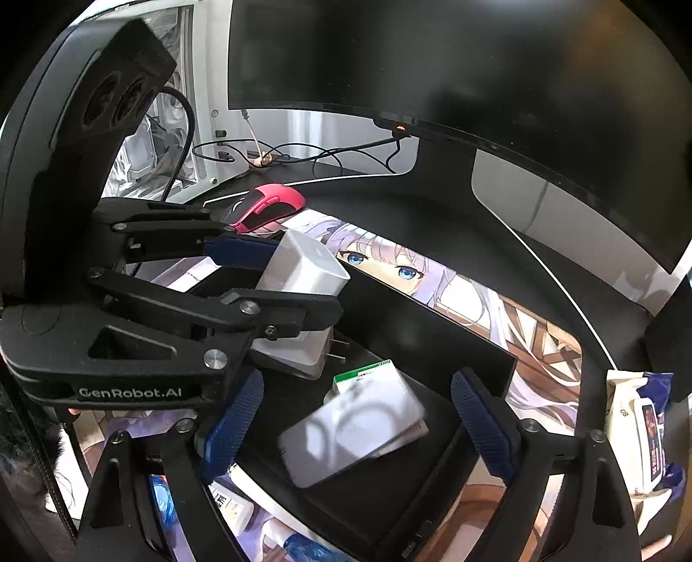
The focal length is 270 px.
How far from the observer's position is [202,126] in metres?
0.312

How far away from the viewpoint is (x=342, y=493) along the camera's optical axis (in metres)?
0.127

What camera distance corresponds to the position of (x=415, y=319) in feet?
0.480

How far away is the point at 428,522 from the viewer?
0.236 feet

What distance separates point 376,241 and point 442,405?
0.644ft

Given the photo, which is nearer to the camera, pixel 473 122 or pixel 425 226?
pixel 473 122

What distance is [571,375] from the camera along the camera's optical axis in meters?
0.184

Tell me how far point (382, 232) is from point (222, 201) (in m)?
0.262

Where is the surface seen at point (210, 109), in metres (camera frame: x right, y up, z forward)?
(-0.249, 0.321, 0.306)

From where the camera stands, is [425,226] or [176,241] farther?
[425,226]

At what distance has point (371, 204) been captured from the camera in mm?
363

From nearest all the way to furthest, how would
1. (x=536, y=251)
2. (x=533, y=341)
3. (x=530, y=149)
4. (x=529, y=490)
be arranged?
(x=529, y=490) < (x=530, y=149) < (x=533, y=341) < (x=536, y=251)

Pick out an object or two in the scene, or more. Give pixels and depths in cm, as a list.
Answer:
- green-and-white packet (368,372): 16.2 cm
- remote (355,432): 13.1 cm

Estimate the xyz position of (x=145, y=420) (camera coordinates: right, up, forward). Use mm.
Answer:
(-164, -92, 139)

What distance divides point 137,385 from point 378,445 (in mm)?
117

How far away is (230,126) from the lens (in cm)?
34.7

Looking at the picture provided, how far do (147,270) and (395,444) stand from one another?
1.094ft

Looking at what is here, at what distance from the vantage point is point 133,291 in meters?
0.063
